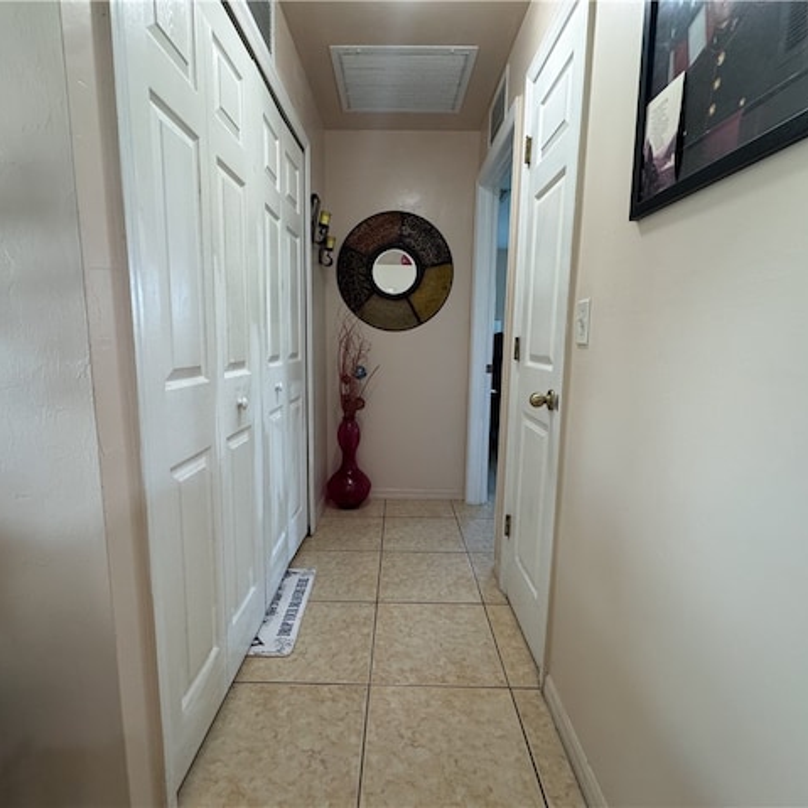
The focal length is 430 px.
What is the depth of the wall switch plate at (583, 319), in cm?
116.0
